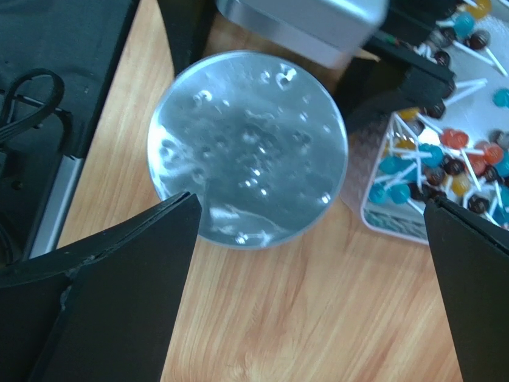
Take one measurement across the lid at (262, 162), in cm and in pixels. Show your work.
Actual span ~ 8.3 cm
Opposite edges: (175, 80), (320, 216)
Span in pixels = sqrt((320 - 175)**2 + (216 - 80)**2) = 199 px
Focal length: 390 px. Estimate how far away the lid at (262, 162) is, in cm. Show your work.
Distance = focal length * actual span / span in pixels = 390 * 8.3 / 199 = 16.3 cm
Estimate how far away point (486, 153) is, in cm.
28.3
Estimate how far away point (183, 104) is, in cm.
15.9
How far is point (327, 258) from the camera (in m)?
0.294
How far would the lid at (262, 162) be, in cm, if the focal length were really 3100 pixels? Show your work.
Distance = focal length * actual span / span in pixels = 3100 * 8.3 / 199 = 129.3 cm
